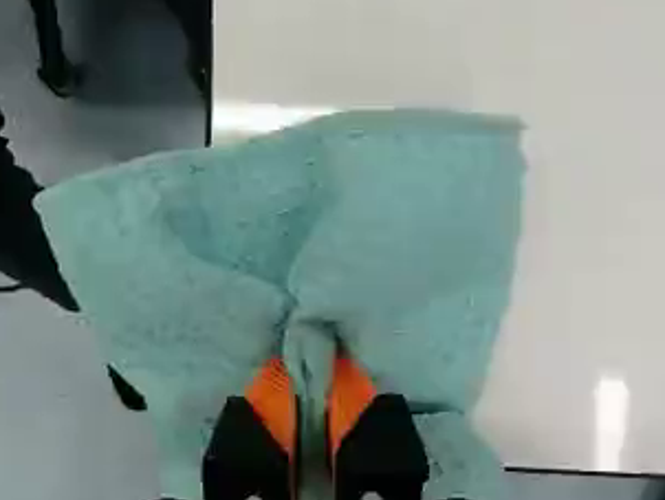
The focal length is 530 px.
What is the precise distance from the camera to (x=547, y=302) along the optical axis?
7.75 inches

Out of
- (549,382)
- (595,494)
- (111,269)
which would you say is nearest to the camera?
(111,269)

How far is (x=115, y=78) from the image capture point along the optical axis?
992 mm

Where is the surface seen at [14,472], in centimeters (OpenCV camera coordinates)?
(-64.4, 45.1, 99.9)

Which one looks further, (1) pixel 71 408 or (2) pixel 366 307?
(1) pixel 71 408

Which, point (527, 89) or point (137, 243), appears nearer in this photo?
point (137, 243)

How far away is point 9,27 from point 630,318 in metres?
1.16

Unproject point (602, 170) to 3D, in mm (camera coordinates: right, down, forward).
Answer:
(98, -28, 197)

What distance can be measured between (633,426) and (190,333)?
0.17 m

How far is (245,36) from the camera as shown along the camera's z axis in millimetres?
196

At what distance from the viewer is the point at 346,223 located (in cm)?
16.8

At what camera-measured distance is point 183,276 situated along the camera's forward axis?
166 millimetres

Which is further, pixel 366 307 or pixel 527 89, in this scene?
pixel 527 89

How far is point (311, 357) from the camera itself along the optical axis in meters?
0.16

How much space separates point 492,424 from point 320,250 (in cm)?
9.6

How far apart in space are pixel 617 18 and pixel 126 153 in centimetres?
94.2

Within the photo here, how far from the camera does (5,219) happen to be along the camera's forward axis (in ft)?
1.90

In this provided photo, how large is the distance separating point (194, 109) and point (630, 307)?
0.92m

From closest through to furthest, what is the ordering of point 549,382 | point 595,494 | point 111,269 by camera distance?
point 111,269 → point 549,382 → point 595,494

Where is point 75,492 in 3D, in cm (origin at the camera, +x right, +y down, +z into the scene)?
(-51.6, 48.8, 99.7)

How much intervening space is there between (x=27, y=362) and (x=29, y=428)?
13.5 centimetres

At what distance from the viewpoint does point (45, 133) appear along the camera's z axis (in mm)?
993

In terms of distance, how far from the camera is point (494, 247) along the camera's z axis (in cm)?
18.0
